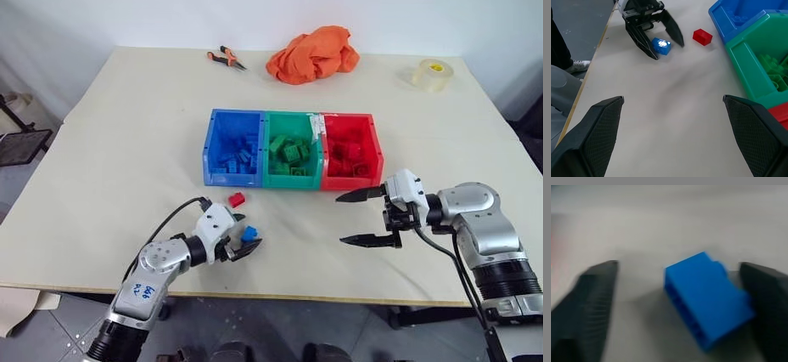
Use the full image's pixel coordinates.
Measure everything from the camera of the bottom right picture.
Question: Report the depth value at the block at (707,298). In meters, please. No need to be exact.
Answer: ~0.09 meters.

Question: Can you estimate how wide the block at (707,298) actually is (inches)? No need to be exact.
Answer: ~1 inch.

